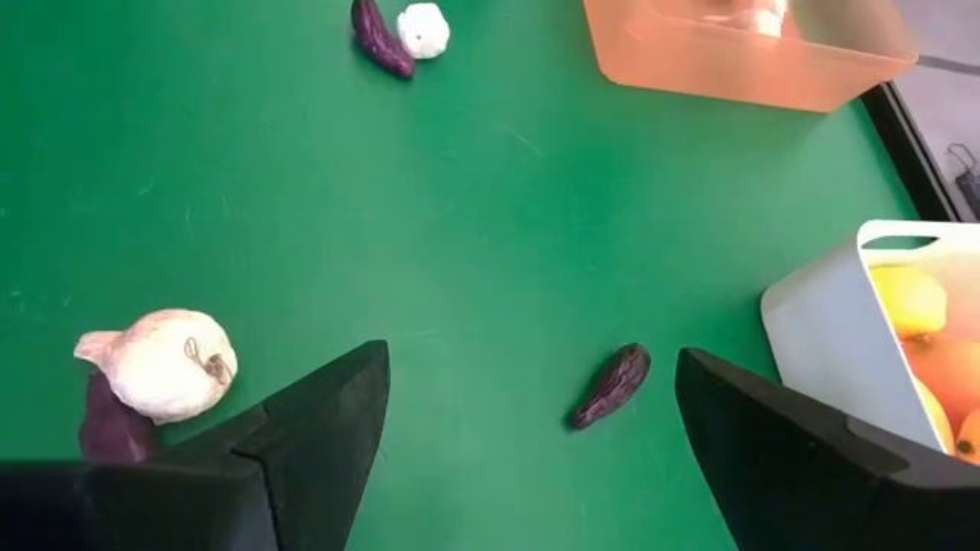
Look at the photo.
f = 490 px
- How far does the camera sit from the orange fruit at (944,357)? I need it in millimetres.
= 288
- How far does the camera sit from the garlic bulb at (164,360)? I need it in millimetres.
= 184
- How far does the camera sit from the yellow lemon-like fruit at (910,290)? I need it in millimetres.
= 305
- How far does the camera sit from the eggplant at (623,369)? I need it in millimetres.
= 264
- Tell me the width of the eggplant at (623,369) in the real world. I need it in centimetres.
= 2
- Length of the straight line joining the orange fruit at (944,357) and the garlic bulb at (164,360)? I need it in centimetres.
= 40
